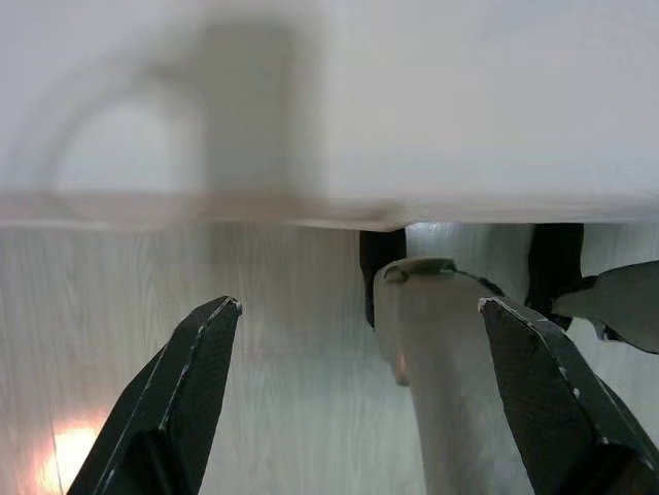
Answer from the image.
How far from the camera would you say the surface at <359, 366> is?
66.0 centimeters
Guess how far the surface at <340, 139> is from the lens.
17.2 centimeters
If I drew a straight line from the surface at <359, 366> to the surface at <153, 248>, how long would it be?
36.8 centimeters
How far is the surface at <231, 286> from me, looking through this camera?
64.1 centimeters
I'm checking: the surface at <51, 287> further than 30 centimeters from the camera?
Yes
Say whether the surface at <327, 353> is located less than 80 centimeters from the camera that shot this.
Yes
